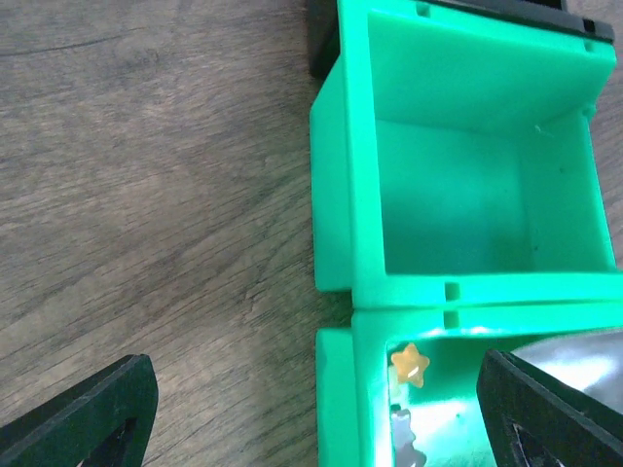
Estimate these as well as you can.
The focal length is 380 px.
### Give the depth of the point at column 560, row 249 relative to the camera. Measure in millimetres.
221 mm.

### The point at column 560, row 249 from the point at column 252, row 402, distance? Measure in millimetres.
192 mm.

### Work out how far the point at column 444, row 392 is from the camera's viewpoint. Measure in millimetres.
198 mm.

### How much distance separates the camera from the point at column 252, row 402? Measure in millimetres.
181 mm.

